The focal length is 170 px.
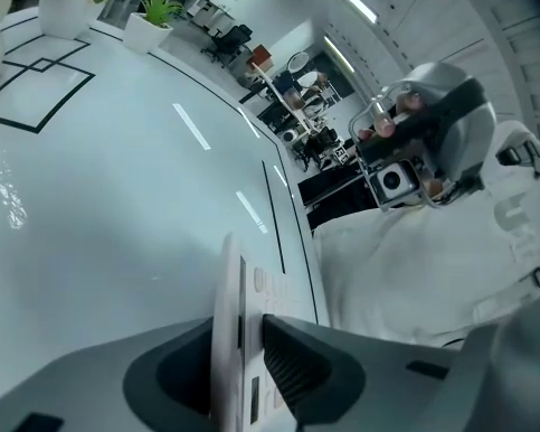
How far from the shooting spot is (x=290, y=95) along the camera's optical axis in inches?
55.69

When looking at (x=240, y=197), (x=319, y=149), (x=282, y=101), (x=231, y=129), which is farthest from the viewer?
(x=319, y=149)

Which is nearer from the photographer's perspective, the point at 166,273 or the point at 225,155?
the point at 166,273

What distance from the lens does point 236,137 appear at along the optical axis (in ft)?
0.81

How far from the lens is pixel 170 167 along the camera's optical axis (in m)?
0.13

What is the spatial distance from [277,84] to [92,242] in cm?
193.6

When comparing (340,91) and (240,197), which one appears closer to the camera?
(240,197)

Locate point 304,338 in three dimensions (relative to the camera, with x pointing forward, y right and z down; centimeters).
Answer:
(7.2, 1.9, 6.0)

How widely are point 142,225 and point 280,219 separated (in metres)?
0.18

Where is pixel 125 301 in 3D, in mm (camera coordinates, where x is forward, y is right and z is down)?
(63, -77, 45)

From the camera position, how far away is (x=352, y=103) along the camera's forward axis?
4.43 m

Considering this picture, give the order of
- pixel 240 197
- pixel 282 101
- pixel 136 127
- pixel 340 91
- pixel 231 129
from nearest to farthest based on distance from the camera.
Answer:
pixel 136 127, pixel 240 197, pixel 231 129, pixel 282 101, pixel 340 91

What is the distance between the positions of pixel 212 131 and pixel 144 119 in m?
0.09

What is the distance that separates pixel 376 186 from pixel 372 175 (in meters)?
0.01

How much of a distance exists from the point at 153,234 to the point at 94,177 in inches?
2.18

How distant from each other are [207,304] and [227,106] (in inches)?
12.27

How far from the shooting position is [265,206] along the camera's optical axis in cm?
22.8

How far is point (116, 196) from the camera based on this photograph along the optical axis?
8.1 cm

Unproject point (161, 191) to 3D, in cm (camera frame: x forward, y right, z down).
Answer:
(11.1, -8.0, -2.0)

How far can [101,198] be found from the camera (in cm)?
7.2

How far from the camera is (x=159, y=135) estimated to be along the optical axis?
0.421ft

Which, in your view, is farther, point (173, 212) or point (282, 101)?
point (282, 101)

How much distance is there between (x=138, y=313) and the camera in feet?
0.21
